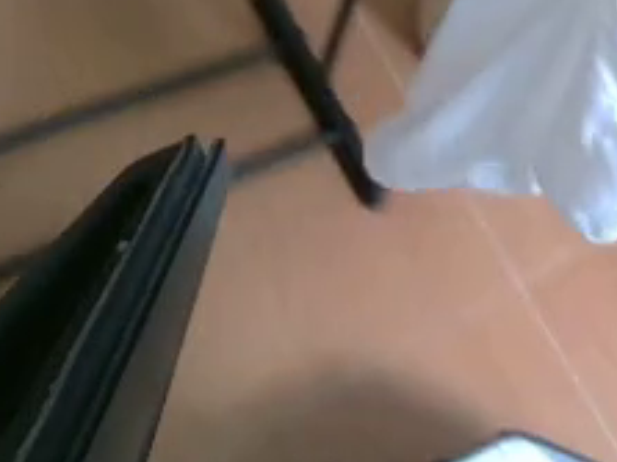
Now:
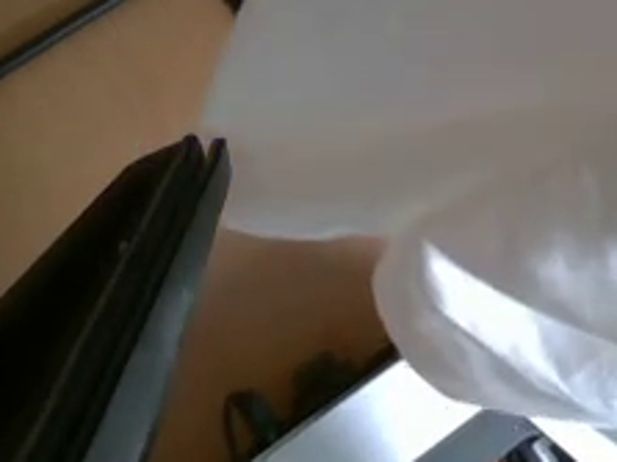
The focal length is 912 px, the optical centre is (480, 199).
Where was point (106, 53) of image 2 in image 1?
[250, 206]
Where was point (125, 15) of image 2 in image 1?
[270, 180]
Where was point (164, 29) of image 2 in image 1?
[298, 194]
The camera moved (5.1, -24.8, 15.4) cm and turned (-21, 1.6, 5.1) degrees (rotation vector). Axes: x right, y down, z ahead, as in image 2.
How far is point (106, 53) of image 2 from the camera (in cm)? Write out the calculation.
Same point in image 1: (250, 206)
Lens distortion: small
With the camera's turn undone = (250, 206) rotated by (21, -1.6, -5.1) degrees = (193, -120)
Parallax in y = -120 - 53 = -173 px
Pixels from centre = -120 - 199 = -319 px
Depth = (focal length * move down - pixels from centre * move ahead) / parallax = (912 * (-24.8) - (-319) * 15.4) / (-173) = (-22617.6 - (-4912.6)) / (-173) = -17705 / (-173) = 102.3 cm
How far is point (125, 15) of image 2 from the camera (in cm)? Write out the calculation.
Same point in image 1: (270, 180)
Lens distortion: small
With the camera's turn undone = (270, 180) rotated by (21, -1.6, -5.1) degrees = (209, -152)
Parallax in y = -152 - 15 = -167 px
Pixels from centre = -152 - 199 = -351 px
Depth = (focal length * move down - pixels from centre * move ahead) / parallax = (912 * (-24.8) - (-351) * 15.4) / (-167) = (-22617.6 - (-5405.4)) / (-167) = -17212.2 / (-167) = 103.1 cm
